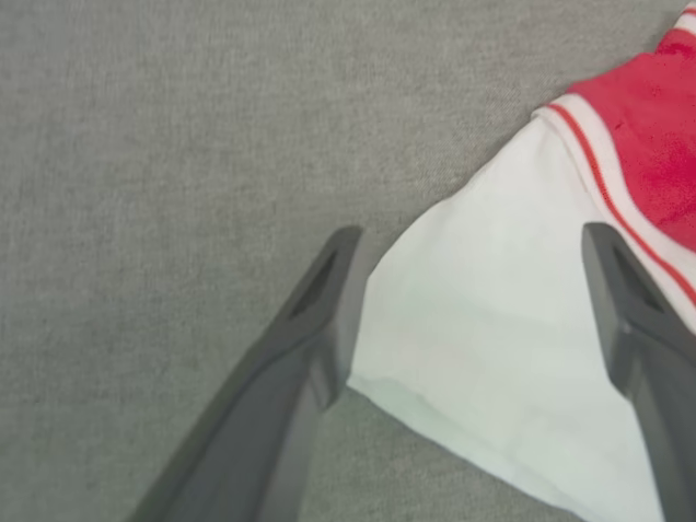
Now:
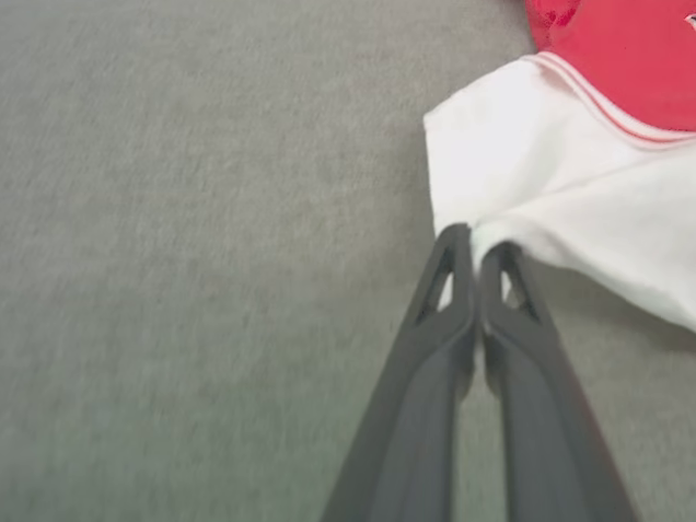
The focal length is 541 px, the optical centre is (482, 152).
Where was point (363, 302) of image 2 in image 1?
[377, 193]
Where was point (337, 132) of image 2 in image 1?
[351, 27]
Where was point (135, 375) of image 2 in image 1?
[186, 248]
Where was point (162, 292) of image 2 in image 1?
[202, 178]
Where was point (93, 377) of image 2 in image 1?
[152, 248]
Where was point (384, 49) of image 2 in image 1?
out of view
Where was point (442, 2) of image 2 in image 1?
out of view
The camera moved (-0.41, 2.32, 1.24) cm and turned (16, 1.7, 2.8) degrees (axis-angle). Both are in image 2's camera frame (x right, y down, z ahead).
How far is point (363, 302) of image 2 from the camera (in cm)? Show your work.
Same point in image 1: (377, 193)
Lens distortion: small
Corrected for the turn = (377, 193) rotated by (-16, -1.7, -2.8) degrees = (359, 359)
Shift in y = 359 - 302 = 57 px
Pixels from centre = 359 - 152 = 207 px
Depth = (focal length * move down - pixels from centre * move ahead) / shift = (541 * 2.32 - 207 * 1.24) / 57 = (1255.12 - 256.68) / 57 = 998.44 / 57 = 17.5 cm
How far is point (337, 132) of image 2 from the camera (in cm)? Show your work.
Same point in image 1: (351, 27)
Lens distortion: small
Corrected for the turn = (351, 27) rotated by (-16, -1.7, -2.8) degrees = (335, 187)
Shift in y = 187 - 132 = 55 px
Pixels from centre = 187 - 152 = 35 px
Depth = (focal length * move down - pixels from centre * move ahead) / shift = (541 * 2.32 - 35 * 1.24) / 55 = (1255.12 - 43.4) / 55 = 1211.72 / 55 = 22.0 cm
